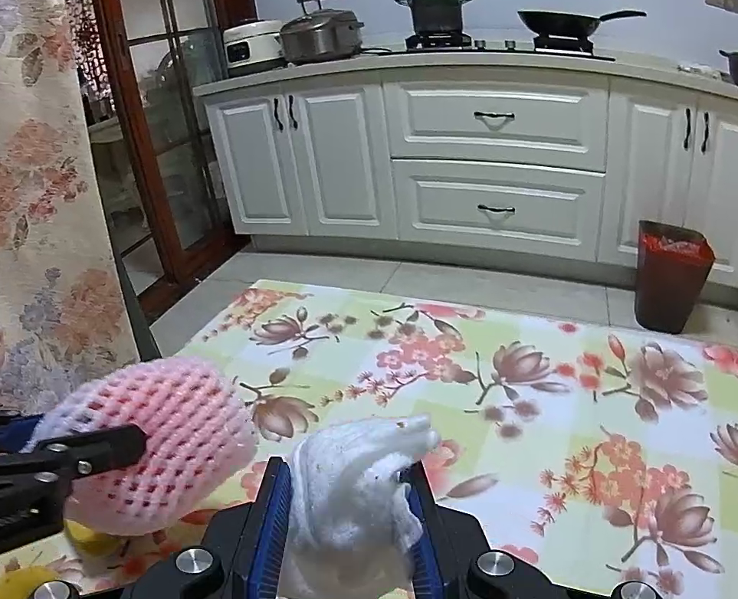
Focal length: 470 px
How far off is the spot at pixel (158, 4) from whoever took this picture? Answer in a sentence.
The distance between the lens and the spot at pixel (158, 4) is 5.3ft.
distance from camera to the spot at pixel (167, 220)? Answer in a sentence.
The spot at pixel (167, 220) appears at a camera distance of 6.1ft.
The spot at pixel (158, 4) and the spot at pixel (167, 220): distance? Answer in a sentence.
Measured in 3D, the distance from the spot at pixel (158, 4) to the spot at pixel (167, 220) is 3.3ft.
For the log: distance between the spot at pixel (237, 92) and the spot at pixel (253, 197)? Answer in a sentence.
Going straight from the spot at pixel (237, 92) to the spot at pixel (253, 197) covers 1.5ft.
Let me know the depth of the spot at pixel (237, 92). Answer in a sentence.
From the viewpoint of this photo, the spot at pixel (237, 92) is 5.5ft away.
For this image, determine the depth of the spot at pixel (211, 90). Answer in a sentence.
The distance from the camera to the spot at pixel (211, 90) comes out to 5.6ft.
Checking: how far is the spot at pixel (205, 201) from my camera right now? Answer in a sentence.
Along the camera's viewing axis, the spot at pixel (205, 201) is 6.9ft out.
